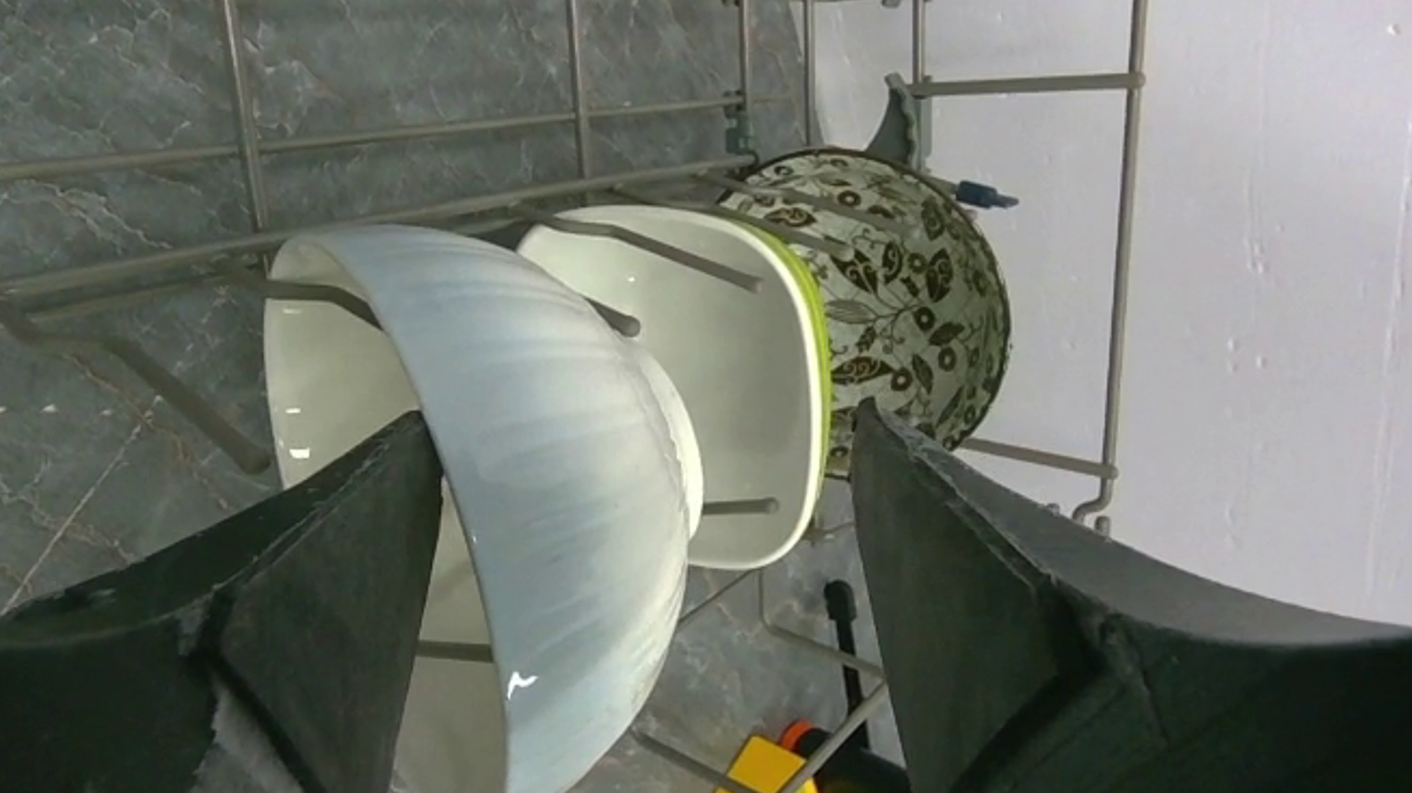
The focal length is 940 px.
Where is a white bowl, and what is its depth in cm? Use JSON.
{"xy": [727, 335], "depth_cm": 24.2}
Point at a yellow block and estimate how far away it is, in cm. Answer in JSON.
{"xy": [766, 763], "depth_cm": 46.5}
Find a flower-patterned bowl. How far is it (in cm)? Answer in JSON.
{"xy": [913, 292], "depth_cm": 35.1}
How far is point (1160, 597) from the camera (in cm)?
7.5
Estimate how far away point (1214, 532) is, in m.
0.52
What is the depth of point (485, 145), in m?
0.31
